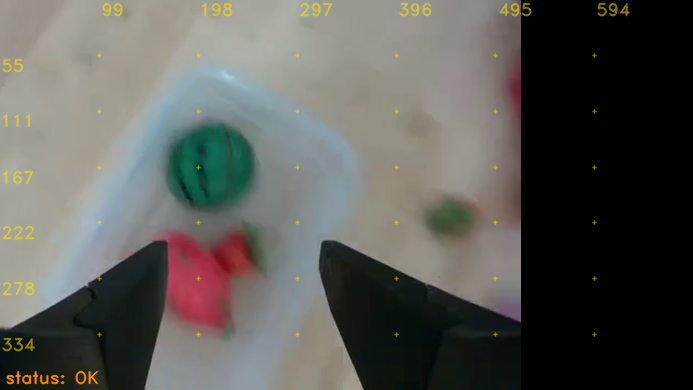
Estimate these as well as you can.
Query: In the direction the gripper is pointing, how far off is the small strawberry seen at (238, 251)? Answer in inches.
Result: 4.6 in
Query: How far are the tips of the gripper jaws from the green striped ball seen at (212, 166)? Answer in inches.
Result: 4.4 in
